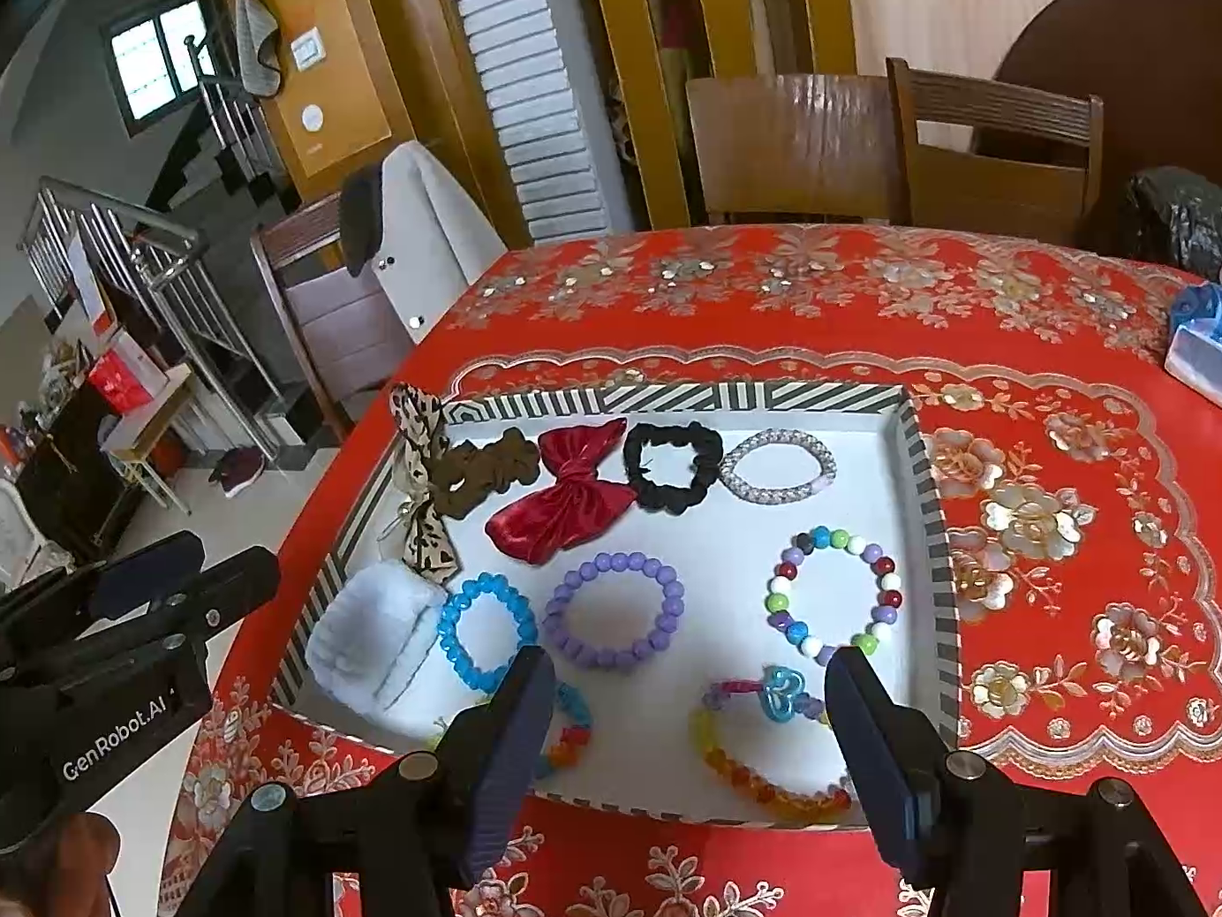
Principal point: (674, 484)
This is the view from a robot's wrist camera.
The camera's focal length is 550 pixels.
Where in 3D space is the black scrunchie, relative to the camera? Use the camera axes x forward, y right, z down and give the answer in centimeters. (29.4, -0.4, -1.0)
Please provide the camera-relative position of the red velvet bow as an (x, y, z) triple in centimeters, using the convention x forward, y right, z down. (28.4, -5.9, -0.4)
